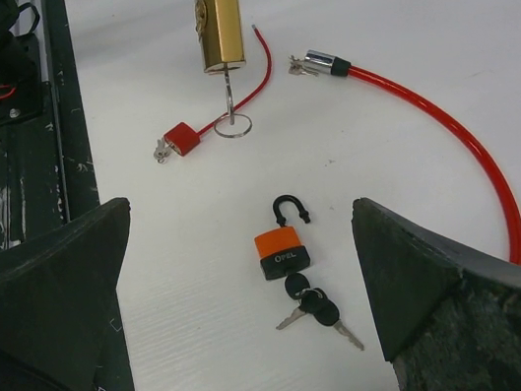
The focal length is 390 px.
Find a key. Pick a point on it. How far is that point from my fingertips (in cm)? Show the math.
Where the fingertips would meet: at (241, 208), depth ≈ 14.9 cm
Key: at (328, 315), depth ≈ 34.1 cm
Ahead = object depth - fingertip depth = 34.1 - 14.9 = 19.2 cm
Right of the fingertips ≈ 7.7 cm
Down from the fingertips ≈ 12.0 cm
Straight-line distance = sqrt(ahead^2 + right^2 + down^2) = sqrt(19.2^2 + 7.7^2 + 12.0^2) = 23.9 cm
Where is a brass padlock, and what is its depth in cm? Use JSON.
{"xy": [218, 20], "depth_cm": 14.4}
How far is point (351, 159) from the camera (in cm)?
44.6
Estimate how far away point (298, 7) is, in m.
0.629
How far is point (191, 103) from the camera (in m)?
0.519
